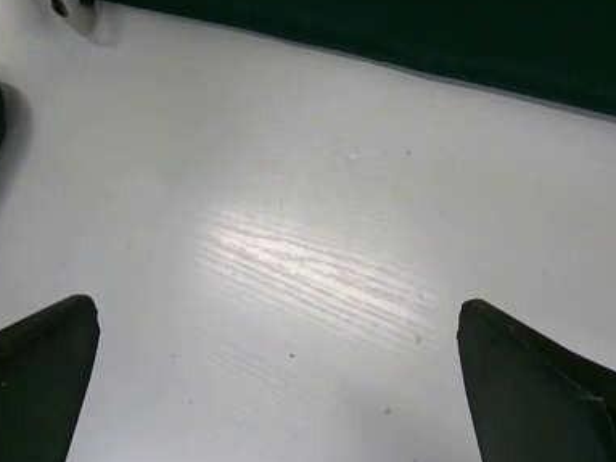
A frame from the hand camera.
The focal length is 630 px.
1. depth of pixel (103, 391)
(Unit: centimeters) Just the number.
37.7
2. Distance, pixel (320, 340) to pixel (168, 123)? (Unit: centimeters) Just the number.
16.9
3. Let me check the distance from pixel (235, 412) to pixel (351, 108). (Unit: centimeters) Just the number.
18.7
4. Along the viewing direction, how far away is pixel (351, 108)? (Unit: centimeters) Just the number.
37.2
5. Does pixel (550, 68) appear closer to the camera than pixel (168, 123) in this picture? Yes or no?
yes
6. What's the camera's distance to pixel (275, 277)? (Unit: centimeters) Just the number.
36.4
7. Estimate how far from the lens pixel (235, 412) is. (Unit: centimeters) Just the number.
35.4
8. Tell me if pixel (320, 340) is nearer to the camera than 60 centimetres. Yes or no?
yes
